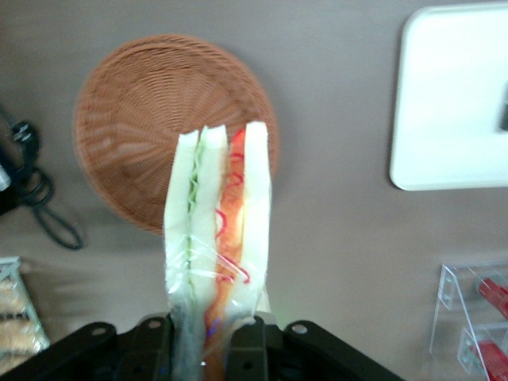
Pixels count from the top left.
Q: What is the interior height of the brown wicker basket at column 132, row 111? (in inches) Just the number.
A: 2
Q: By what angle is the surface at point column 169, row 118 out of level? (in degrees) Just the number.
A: 4
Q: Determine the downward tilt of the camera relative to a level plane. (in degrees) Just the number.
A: 70
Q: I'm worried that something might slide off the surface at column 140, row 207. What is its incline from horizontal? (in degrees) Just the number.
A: 56
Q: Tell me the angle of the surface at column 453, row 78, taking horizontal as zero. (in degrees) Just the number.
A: 0
